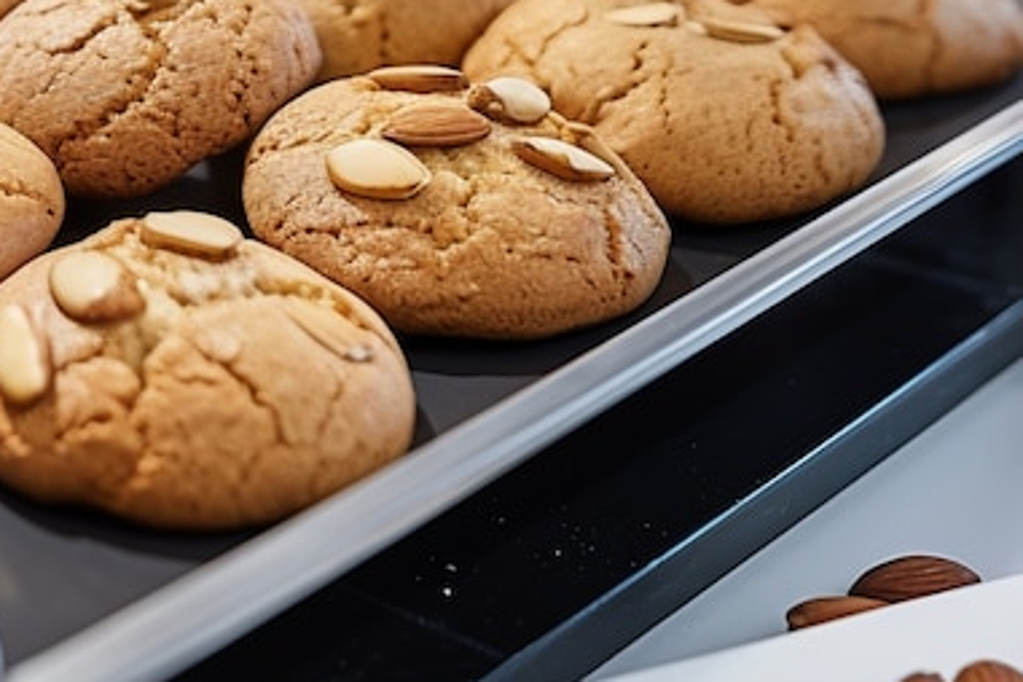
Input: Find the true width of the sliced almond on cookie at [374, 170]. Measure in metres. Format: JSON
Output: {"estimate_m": 0.011}
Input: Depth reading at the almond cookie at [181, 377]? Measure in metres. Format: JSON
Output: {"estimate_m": 0.538}
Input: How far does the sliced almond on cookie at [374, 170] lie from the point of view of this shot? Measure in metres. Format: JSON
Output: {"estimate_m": 0.578}
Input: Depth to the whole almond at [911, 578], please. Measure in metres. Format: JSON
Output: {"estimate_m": 0.581}
